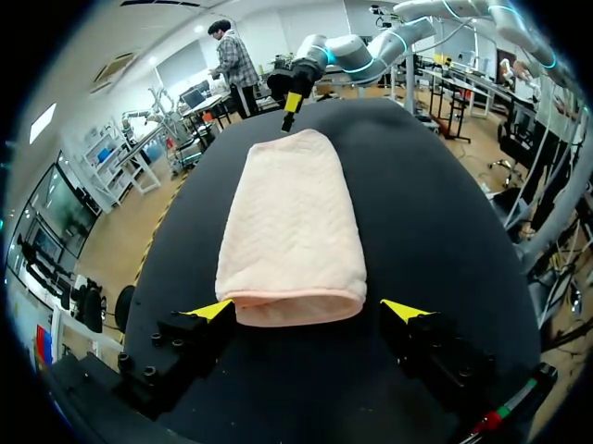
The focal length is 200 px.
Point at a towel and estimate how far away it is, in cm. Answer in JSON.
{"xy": [291, 270], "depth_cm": 19.0}
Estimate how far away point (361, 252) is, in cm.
20.4
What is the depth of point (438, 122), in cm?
166.3
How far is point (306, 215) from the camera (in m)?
0.243
